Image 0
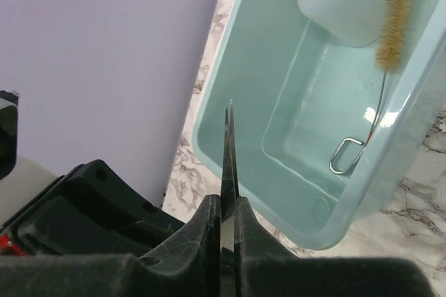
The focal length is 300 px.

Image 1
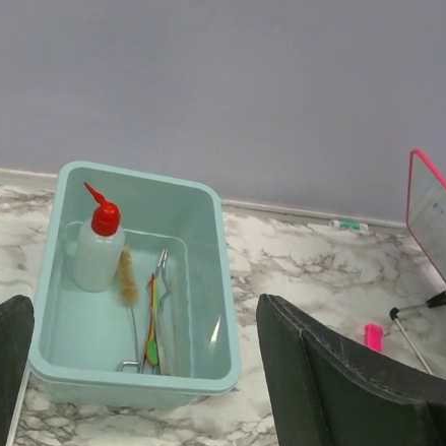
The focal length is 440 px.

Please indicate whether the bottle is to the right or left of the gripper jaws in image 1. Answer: left
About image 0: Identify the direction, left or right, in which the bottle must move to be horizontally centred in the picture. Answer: left
